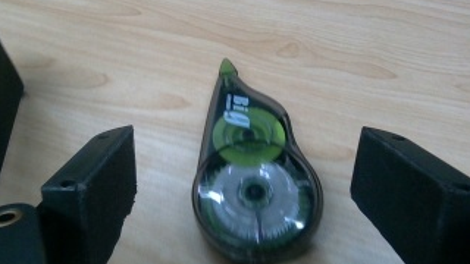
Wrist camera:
the green correction tape dispenser depth (from camera) ... 0.119 m
the green correction tape dispenser breadth ... 0.049 m
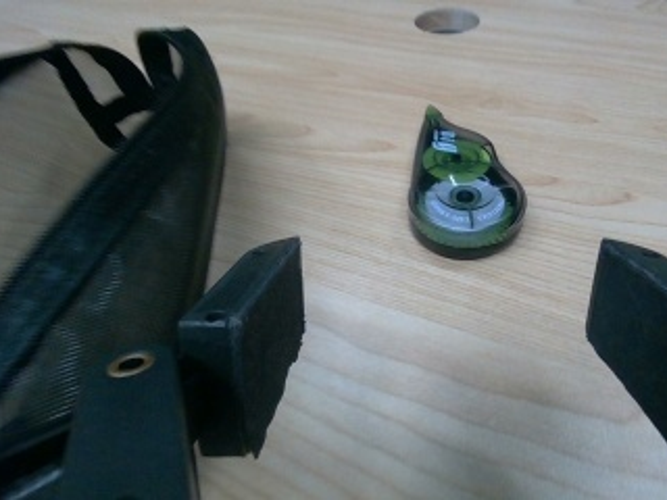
the green correction tape dispenser depth (from camera) ... 0.190 m
